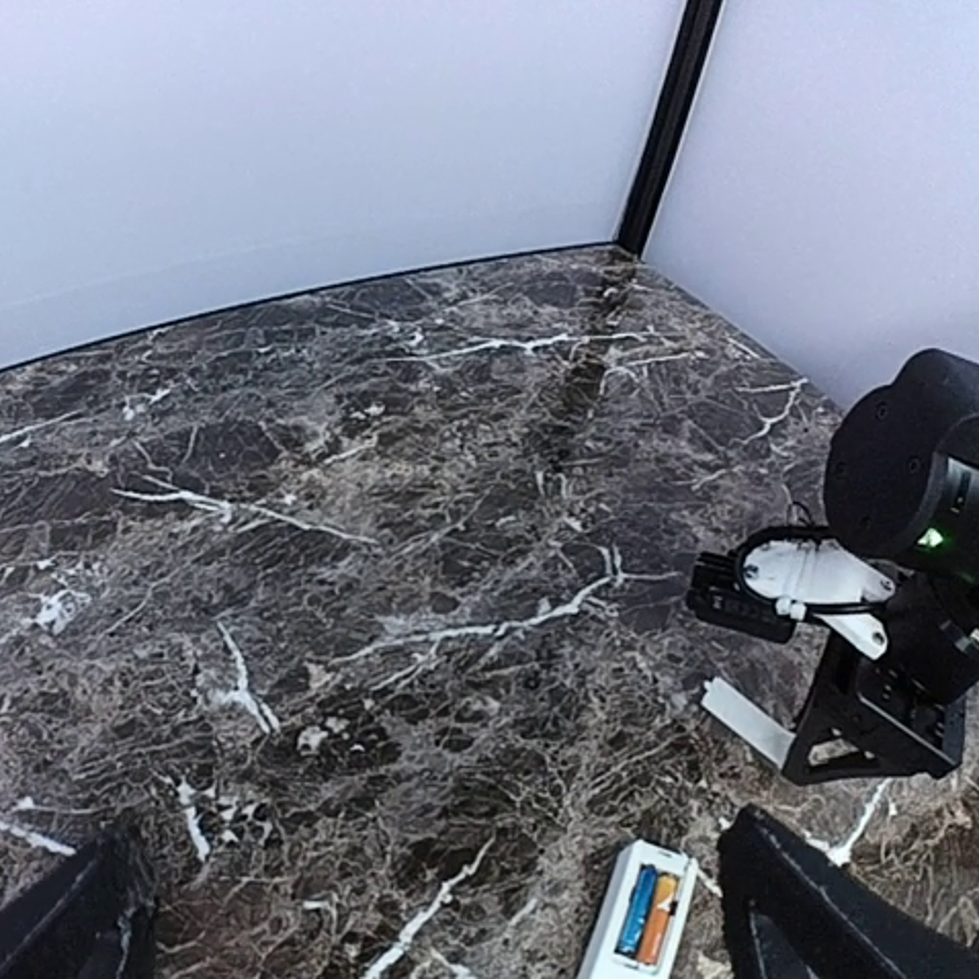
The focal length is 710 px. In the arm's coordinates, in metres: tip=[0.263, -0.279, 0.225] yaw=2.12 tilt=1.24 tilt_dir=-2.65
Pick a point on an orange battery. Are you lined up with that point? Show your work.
Orange battery: pixel (666, 896)
Going straight down, the gripper lands: below the image
Gap right in the image ≈ 0.139 m
Gap up in the image ≈ 0.039 m
Image right, in the arm's axes = (cos(yaw), sin(yaw)) = (cos(2.12), sin(2.12)) = (-0.522, 0.853)
Image up, in the arm's axes = (-sin(yaw), cos(yaw)) = (-0.853, -0.522)
Move = gap right × image right + gap up × image up = 0.139 × (-0.522, 0.853) + 0.039 × (-0.853, -0.522) = (-0.106, 0.098) m
New position = tip + move = (0.263, -0.279) + (-0.106, 0.098) = (0.157, -0.181) m
Length of the move = √((-0.106)² + 0.098²) = 0.144 m
Lined up (within 0.02 m)? 0.144 ≥ 0.02, so no
